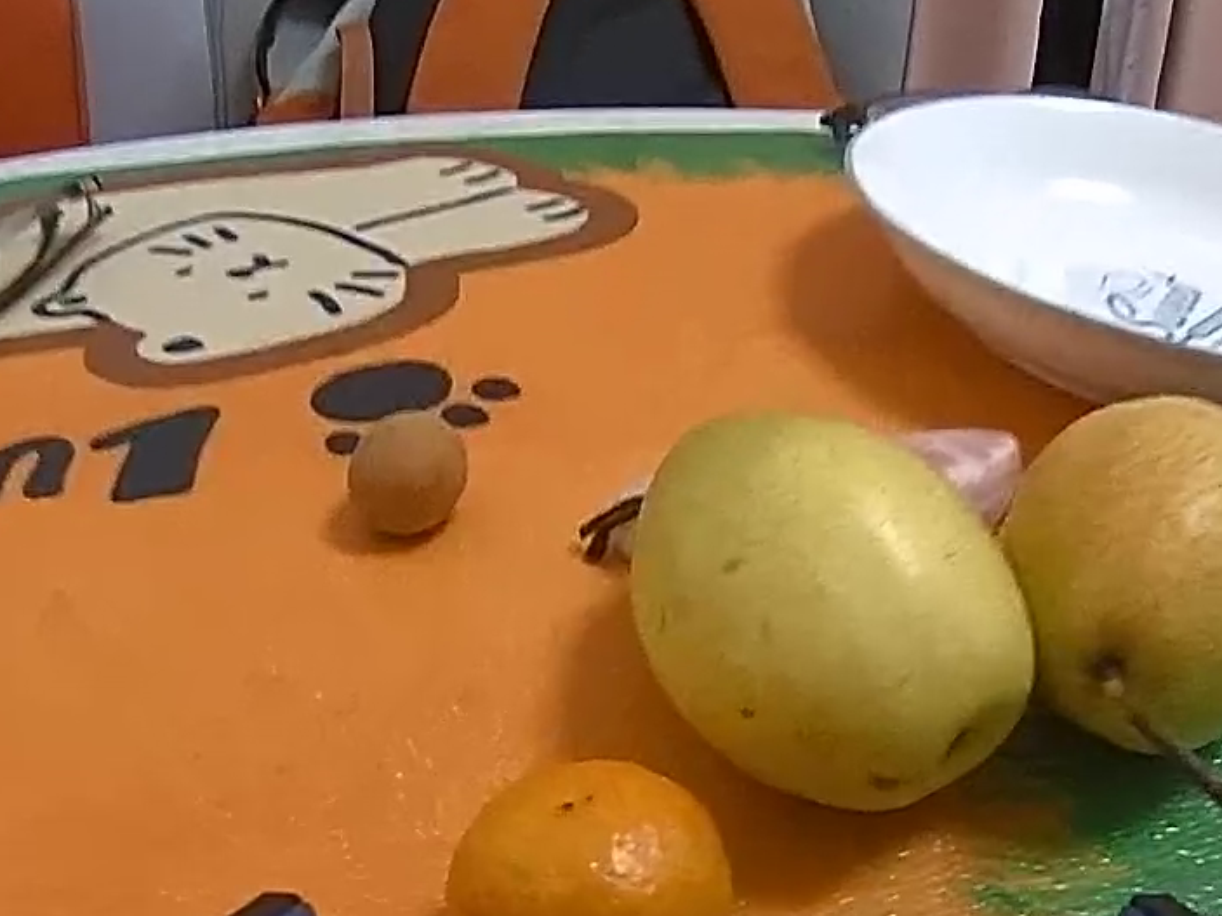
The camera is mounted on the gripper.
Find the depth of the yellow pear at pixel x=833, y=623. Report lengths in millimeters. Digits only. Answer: 189
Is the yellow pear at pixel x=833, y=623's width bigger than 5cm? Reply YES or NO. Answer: YES
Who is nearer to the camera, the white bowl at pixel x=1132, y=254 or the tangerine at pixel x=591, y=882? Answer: tangerine
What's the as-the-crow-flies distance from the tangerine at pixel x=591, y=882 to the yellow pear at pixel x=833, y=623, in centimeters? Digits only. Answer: 5
